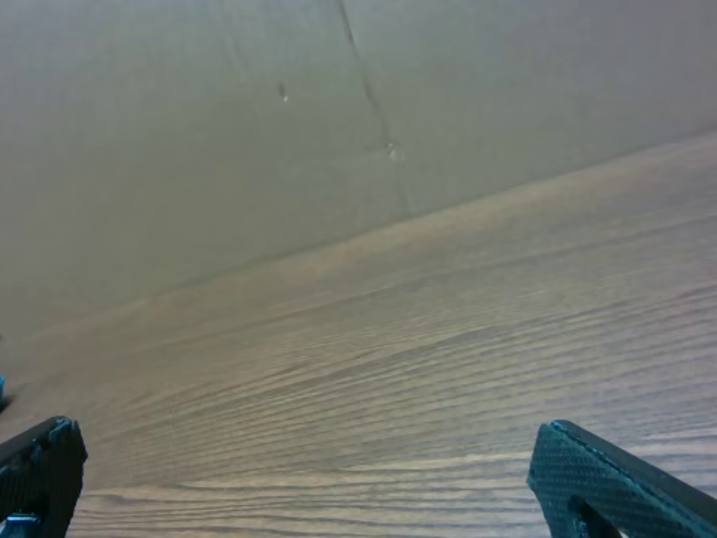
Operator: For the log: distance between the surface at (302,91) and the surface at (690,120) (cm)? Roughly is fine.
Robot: ~42 cm
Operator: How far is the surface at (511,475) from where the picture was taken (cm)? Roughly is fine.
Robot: ~28 cm
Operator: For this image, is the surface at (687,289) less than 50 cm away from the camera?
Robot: yes
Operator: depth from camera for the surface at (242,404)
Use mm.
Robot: ~427 mm
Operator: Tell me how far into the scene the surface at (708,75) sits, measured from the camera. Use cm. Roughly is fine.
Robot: ~52 cm
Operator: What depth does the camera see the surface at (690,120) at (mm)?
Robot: ~543 mm
